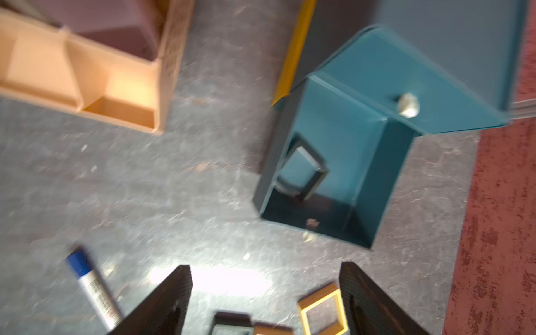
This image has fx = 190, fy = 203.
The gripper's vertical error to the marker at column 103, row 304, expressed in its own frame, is 18.9 cm down.
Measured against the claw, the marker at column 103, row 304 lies left.
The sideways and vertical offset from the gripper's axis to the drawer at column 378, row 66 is 10.2 cm right and 8.7 cm up.
